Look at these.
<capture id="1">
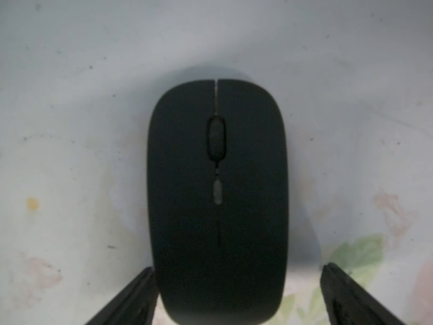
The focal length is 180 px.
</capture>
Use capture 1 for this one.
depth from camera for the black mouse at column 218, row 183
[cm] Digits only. 7.0
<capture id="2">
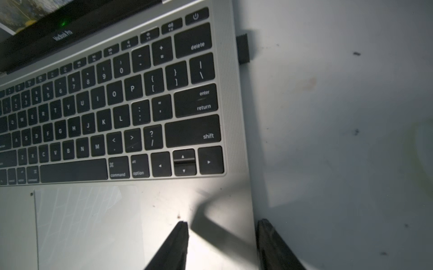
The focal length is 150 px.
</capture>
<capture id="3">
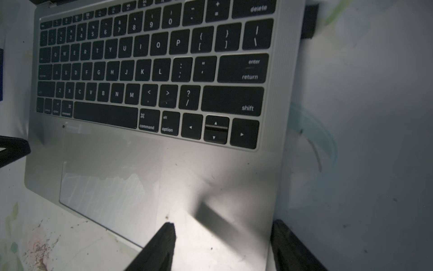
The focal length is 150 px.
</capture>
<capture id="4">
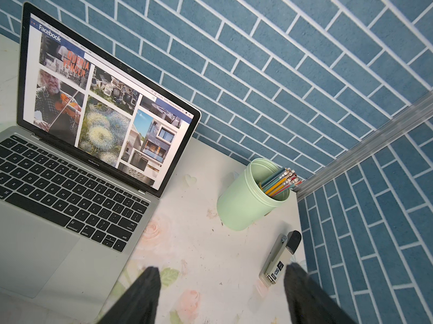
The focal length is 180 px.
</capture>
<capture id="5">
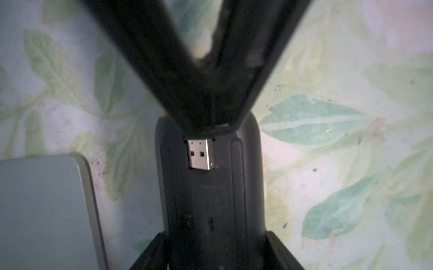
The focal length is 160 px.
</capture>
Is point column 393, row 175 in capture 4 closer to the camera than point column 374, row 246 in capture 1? Nope.
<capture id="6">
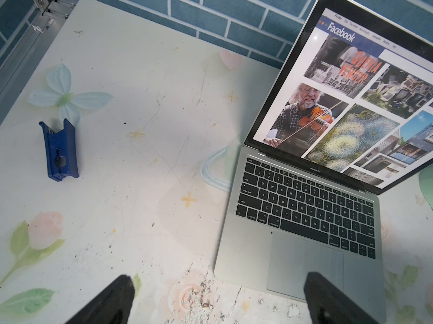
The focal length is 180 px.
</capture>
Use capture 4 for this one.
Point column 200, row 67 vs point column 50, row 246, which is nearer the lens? point column 50, row 246
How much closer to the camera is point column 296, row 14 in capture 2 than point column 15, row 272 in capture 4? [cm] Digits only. 16.5
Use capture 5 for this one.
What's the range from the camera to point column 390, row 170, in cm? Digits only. 8.5
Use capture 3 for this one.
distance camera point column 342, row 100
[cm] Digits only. 8.4
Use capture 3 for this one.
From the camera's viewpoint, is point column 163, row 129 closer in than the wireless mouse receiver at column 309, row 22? Nope.
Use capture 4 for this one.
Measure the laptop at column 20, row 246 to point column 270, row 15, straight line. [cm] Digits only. 58.3
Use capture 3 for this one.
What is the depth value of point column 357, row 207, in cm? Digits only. 8.0
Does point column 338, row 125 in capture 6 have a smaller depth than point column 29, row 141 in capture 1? Nope.
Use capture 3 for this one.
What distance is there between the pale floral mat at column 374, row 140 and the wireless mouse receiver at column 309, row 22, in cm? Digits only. 7.0
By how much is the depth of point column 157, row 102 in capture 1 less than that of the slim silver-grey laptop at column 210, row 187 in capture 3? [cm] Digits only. 2.7
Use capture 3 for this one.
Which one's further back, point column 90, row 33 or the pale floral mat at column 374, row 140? point column 90, row 33
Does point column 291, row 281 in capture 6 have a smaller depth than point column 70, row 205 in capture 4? Yep.
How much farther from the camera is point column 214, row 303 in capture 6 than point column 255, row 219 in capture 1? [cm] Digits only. 18.0
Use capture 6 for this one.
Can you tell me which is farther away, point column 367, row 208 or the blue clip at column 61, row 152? point column 367, row 208
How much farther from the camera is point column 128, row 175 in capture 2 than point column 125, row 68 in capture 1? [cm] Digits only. 3.0
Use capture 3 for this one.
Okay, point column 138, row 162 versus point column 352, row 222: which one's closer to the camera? point column 352, row 222
